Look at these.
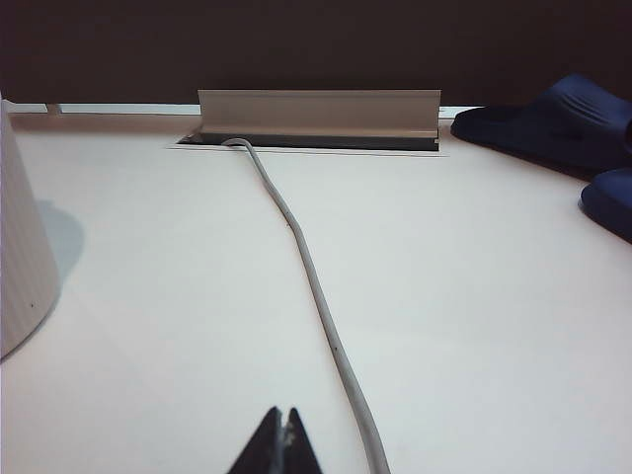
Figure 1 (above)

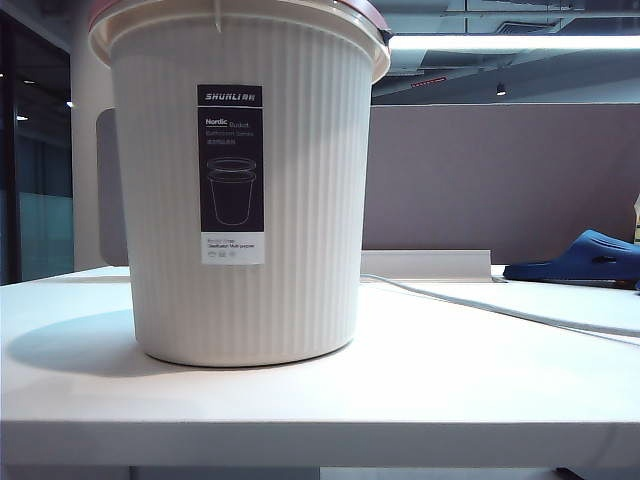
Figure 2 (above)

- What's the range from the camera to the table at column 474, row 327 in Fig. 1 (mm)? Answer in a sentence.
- From where the picture was taken, the table at column 474, row 327 in Fig. 1 is about 313 millimetres away.
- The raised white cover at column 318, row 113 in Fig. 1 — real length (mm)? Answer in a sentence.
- From one end to the other, the raised white cover at column 318, row 113 in Fig. 1 is roughly 371 millimetres.
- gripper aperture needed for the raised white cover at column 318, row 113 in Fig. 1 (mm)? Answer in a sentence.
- The real-world width of the raised white cover at column 318, row 113 in Fig. 1 is close to 64 millimetres.
